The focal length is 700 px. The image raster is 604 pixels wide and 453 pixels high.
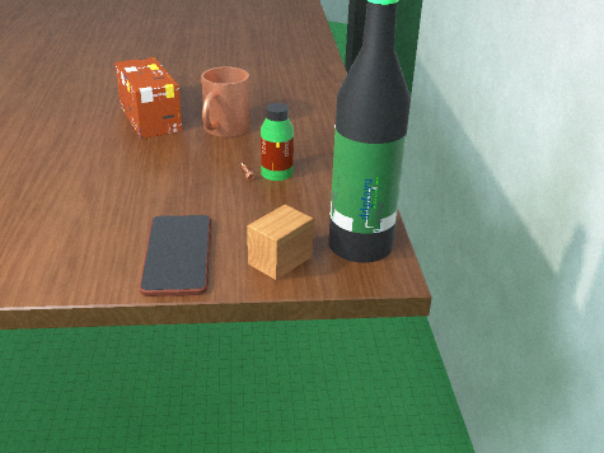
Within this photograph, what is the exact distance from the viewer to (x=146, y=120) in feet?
3.389

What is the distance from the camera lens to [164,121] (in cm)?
104.7

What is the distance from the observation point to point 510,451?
1.409 meters

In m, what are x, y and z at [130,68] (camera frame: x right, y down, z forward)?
(-0.267, -0.246, 1.079)

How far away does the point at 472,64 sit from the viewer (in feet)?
5.192

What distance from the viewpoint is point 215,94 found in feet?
3.325

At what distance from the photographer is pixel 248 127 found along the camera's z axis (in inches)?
42.46

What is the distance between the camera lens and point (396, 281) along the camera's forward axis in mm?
769

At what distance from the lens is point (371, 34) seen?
0.679m

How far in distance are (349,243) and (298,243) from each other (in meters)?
0.060

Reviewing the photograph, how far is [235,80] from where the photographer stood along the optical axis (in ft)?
3.533

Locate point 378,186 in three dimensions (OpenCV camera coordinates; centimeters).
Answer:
(8.1, -4.3, 74.3)

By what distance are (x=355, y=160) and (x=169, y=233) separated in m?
0.243

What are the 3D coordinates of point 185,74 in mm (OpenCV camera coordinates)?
(-213, -277, 1267)

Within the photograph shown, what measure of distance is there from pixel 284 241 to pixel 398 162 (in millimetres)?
147

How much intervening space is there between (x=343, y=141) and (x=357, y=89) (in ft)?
0.193

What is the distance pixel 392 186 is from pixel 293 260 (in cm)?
13.5
